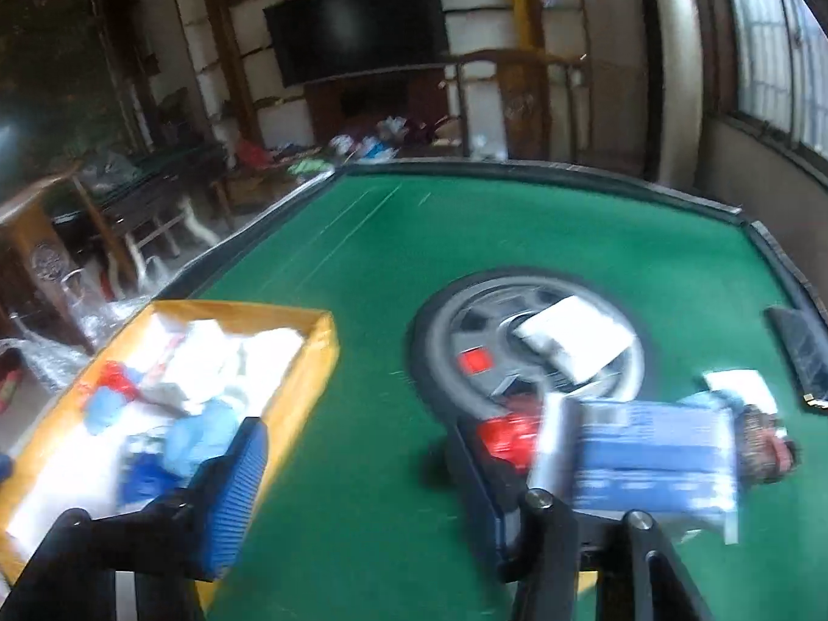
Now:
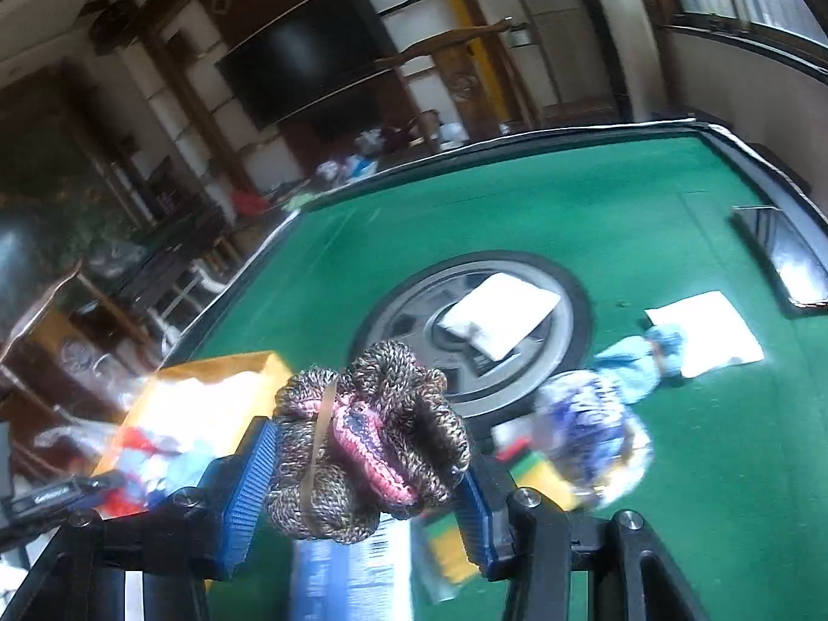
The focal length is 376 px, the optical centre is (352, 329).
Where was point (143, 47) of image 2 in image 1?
out of view
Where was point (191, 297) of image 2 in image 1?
[170, 233]
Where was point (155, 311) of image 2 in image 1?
[131, 238]
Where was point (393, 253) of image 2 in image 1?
[451, 243]
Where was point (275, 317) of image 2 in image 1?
[308, 274]
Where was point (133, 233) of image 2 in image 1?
[129, 154]
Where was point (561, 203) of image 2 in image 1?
[622, 247]
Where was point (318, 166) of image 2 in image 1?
[333, 137]
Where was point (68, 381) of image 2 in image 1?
[31, 288]
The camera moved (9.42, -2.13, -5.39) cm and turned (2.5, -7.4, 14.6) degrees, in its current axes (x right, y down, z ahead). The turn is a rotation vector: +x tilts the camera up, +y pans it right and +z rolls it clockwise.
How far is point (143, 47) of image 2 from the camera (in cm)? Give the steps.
Match in image 1: out of view, so can't triangulate
Estimated depth ≈ 203.8 cm
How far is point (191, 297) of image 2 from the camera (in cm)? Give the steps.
Match in image 1: (170, 233)
Lens distortion: too large to triangulate
Estimated depth ≈ 223.7 cm
